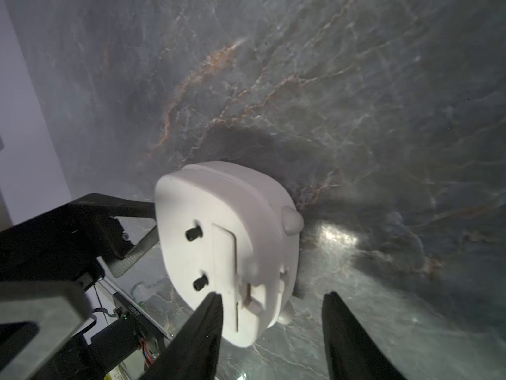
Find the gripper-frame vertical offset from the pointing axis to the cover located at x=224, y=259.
up by 10 mm
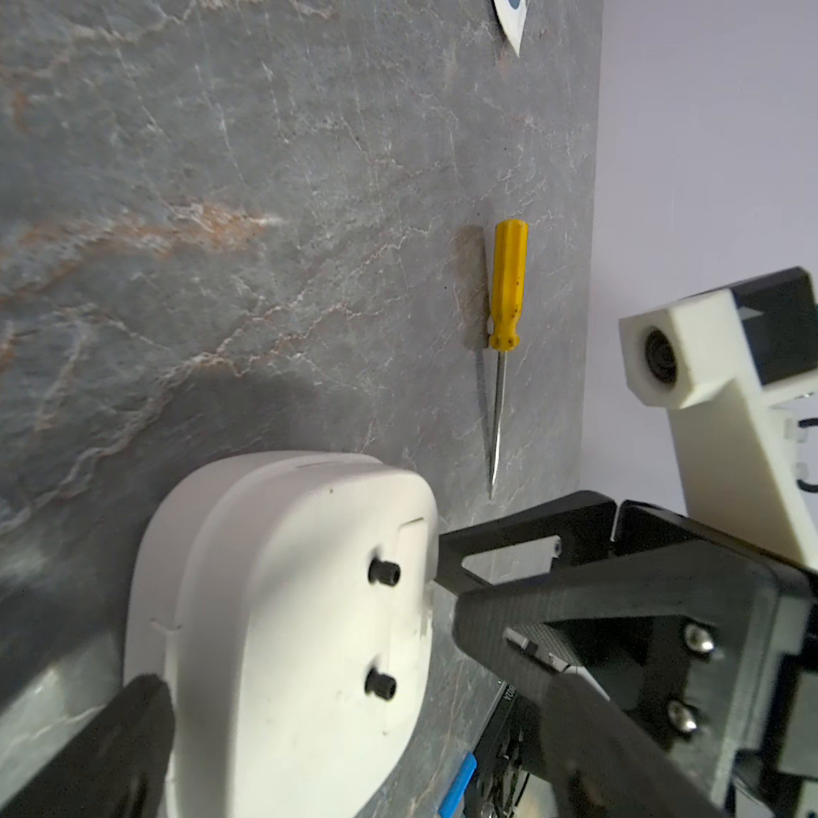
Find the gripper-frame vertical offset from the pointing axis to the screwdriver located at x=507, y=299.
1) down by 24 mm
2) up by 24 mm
2
